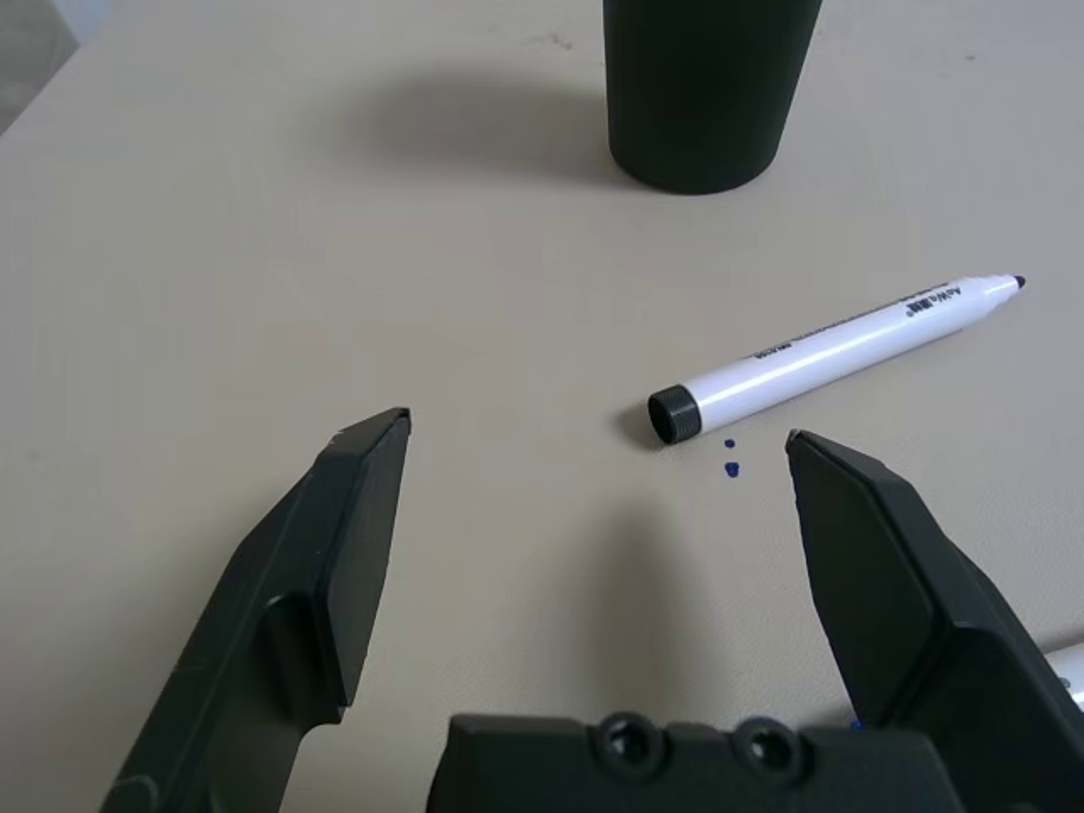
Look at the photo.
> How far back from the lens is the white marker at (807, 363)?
approx. 16.8 cm
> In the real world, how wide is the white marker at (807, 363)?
approx. 1.3 cm
